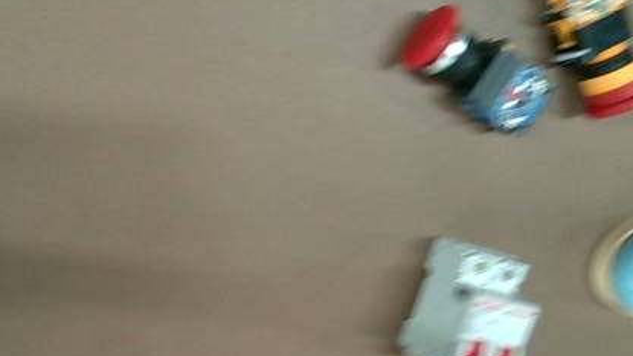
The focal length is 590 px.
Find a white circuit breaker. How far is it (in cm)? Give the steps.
Location: (464, 335)
Opposite edges: (417, 299), (528, 336)
Size in pixels = √((528 − 417)² + (336 − 299)²) = 117 px
Physical size ≈ 6.7 cm
Depth = focal length × physical size ÷ size in pixels = 590 × 6.7 ÷ 117 = 33.8 cm
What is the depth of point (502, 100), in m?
0.318
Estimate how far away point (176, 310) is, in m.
0.364
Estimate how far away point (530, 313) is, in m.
0.313
